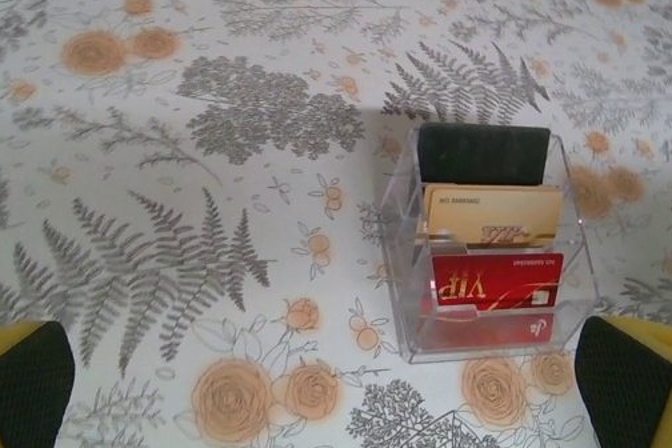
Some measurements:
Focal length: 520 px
How should I move, left or right, to get my gripper in line with the card at x=484, y=218?
=> right
Along the gripper's axis, how far is the card at x=484, y=218 ahead of the jaws? A rough figure will do.
=> roughly 178 mm
